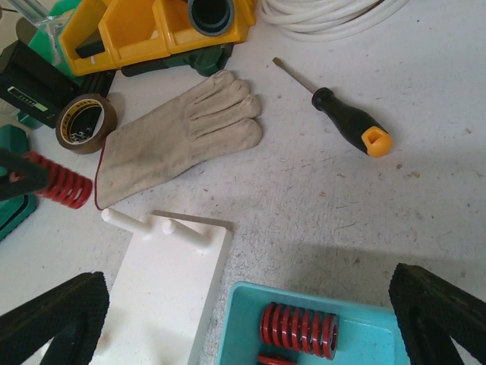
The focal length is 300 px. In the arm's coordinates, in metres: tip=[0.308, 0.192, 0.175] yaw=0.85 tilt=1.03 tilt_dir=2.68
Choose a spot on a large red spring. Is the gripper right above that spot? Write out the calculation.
Large red spring: at (307, 331)
Where the gripper would land: (323, 317)
Gap right in the picture ≈ -0.012 m
Gap up in the picture ≈ -0.008 m
Picture right, in the arm's axes = (cos(yaw), sin(yaw)) = (cos(0.85), sin(0.85)) = (0.660, 0.751)
Picture up, in the arm's axes = (-sin(yaw), cos(yaw)) = (-0.751, 0.660)
Move = gap right × picture right + gap up × picture up = -0.012 × (0.660, 0.751) + (-0.008) × (-0.751, 0.660) = (-0.002, -0.014) m
Goal = tip + move = (0.308, 0.192) + (-0.002, -0.014) = (0.306, 0.178) m
Length of the move = √((-0.002)² + (-0.014)²) = 0.014 m
Lined up (within 0.02 m)? 0.014 < 0.02, so yes
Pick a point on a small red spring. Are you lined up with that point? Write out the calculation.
Small red spring: at (68, 188)
Where the gripper would land: (323, 317)
Gap right in the picture ≈ -0.161 m
Gap up in the picture ≈ 0.086 m
Picture right, in the arm's axes = (cos(yaw), sin(yaw)) = (cos(0.85), sin(0.85)) = (0.660, 0.751)
Picture up, in the arm's axes = (-sin(yaw), cos(yaw)) = (-0.751, 0.660)
Move = gap right × picture right + gap up × picture up = -0.161 × (0.660, 0.751) + 0.086 × (-0.751, 0.660) = (-0.171, -0.064) m
Goal = tip + move = (0.308, 0.192) + (-0.171, -0.064) = (0.137, 0.128) m
Length of the move = √((-0.171)² + (-0.064)²) = 0.183 m
Lined up (within 0.02 m)? 0.183 ≥ 0.02, so no
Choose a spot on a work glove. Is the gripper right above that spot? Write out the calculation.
Work glove: at (205, 125)
Where the gripper would land: (323, 317)
Gap right in the picture ≈ -0.111 m
Gap up in the picture ≈ 0.211 m
Picture right, in the arm's axes = (cos(yaw), sin(yaw)) = (cos(0.85), sin(0.85)) = (0.660, 0.751)
Picture up, in the arm's axes = (-sin(yaw), cos(yaw)) = (-0.751, 0.660)
Move = gap right × picture right + gap up × picture up = -0.111 × (0.660, 0.751) + 0.211 × (-0.751, 0.660) = (-0.232, 0.056) m
Goal = tip + move = (0.308, 0.192) + (-0.232, 0.056) = (0.076, 0.248) m
Length of the move = √((-0.232)² + 0.056²) = 0.239 m
Lined up (within 0.02 m)? 0.239 ≥ 0.02, so no
